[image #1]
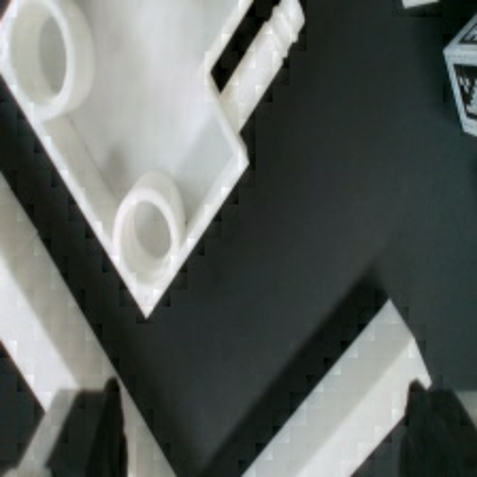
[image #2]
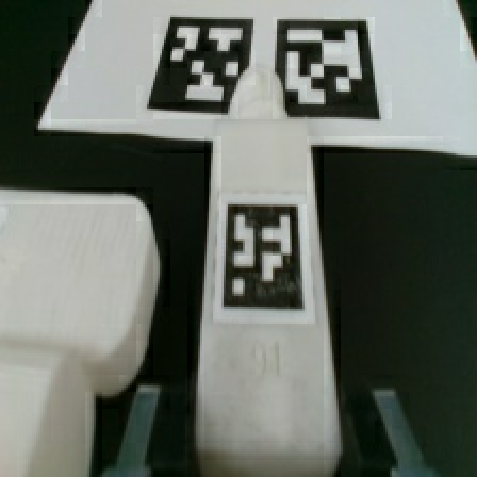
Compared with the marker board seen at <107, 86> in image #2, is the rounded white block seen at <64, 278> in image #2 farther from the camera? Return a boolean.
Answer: False
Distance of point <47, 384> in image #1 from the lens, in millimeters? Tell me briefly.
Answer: Point <47, 384> in image #1 sits 186 mm from the camera.
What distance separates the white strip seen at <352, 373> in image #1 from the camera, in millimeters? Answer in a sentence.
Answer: The white strip seen at <352, 373> in image #1 is at a depth of 201 mm.
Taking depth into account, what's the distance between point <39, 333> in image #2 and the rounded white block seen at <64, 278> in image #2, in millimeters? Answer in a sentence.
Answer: The 3D distance between point <39, 333> in image #2 and the rounded white block seen at <64, 278> in image #2 comes to 11 mm.
